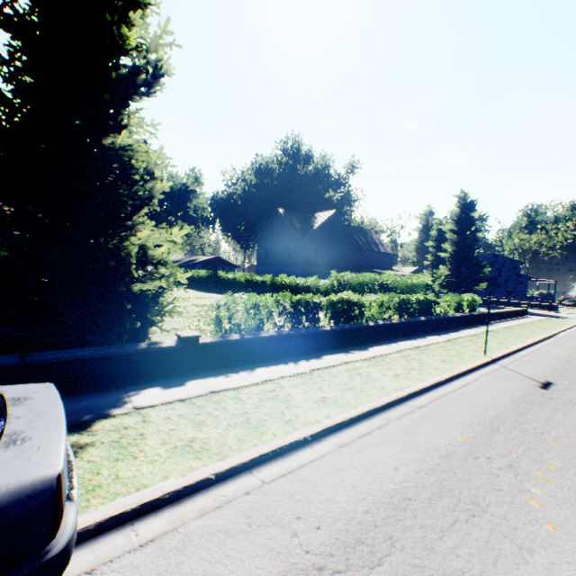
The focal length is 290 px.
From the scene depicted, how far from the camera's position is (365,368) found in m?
7.70

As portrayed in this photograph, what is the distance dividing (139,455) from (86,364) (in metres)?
2.72

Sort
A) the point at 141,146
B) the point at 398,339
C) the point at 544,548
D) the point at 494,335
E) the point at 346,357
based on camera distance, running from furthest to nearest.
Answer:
the point at 494,335 > the point at 398,339 > the point at 346,357 > the point at 141,146 > the point at 544,548

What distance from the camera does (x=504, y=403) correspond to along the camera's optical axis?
244 inches

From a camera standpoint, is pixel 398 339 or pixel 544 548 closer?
pixel 544 548

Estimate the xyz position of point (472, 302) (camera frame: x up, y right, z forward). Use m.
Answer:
(-1.05, 13.09, 20.39)

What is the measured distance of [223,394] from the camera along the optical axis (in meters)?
5.55

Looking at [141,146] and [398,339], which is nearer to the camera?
[141,146]

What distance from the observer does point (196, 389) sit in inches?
226

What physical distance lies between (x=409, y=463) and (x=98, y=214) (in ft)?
23.0

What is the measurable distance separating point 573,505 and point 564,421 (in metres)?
2.90

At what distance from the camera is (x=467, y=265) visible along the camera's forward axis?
132ft

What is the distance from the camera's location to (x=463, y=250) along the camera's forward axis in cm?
4056

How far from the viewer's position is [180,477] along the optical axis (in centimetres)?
328

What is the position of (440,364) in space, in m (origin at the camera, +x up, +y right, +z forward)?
(-2.26, 4.48, 8.46)

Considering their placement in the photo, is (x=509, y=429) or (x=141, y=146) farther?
(x=141, y=146)

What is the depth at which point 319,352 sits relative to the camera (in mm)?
9102

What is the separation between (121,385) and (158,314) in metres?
1.53

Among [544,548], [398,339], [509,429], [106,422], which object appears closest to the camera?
[544,548]

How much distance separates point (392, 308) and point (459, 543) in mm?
11291

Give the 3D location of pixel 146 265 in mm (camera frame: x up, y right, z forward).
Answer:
(520, -3211, 6523)

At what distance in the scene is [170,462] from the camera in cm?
353

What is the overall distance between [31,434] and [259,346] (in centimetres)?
587
